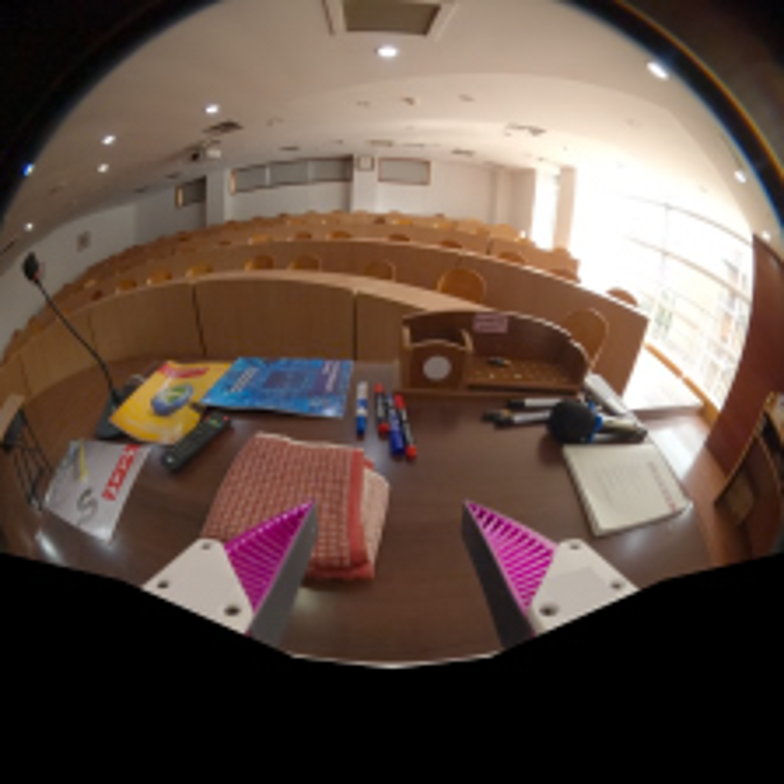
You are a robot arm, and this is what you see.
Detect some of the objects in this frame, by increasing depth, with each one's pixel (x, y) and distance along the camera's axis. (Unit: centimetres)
red checkered cloth: [274, 474], 35.5 cm
white notebook: [617, 484], 38.0 cm
black remote control: [208, 428], 43.9 cm
black microphone: [568, 421], 46.7 cm
yellow book: [162, 411], 47.6 cm
blue book: [299, 386], 57.5 cm
wooden desk organizer: [498, 351], 64.5 cm
wooden chair: [586, 327], 172.8 cm
wooden chair: [386, 271], 236.3 cm
wooden chair: [460, 281], 240.0 cm
wooden chair: [155, 278], 275.1 cm

